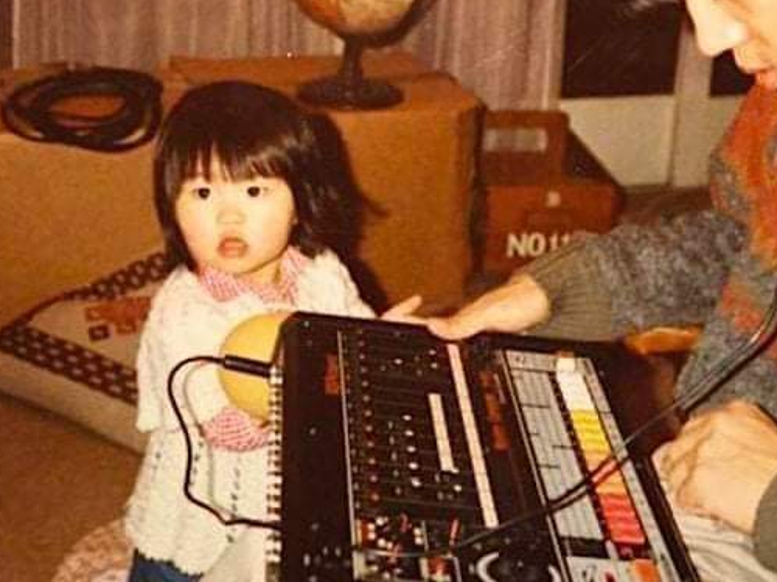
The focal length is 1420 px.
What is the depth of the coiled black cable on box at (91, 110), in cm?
255.5
